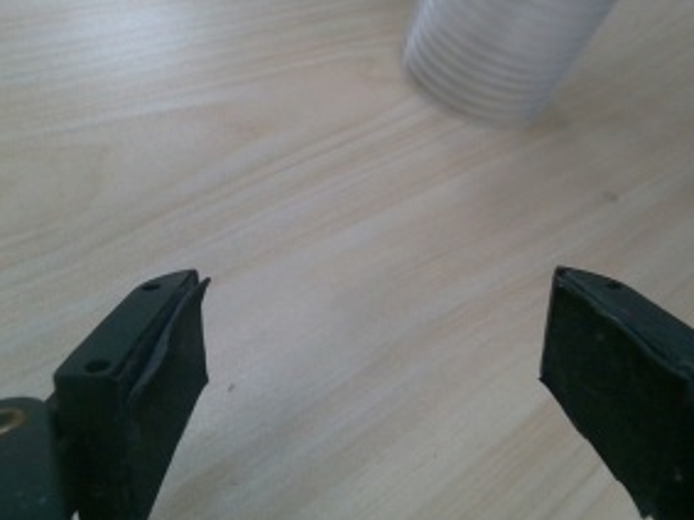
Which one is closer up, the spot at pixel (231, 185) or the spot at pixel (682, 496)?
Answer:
the spot at pixel (682, 496)
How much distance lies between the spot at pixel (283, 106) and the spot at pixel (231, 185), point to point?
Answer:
around 4.6 cm
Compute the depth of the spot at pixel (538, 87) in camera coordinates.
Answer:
around 22.1 cm
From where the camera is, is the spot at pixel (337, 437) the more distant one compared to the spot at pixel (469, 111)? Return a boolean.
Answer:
false
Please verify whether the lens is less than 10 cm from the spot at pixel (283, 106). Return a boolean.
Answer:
false
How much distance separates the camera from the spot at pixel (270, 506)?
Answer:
around 13.0 cm
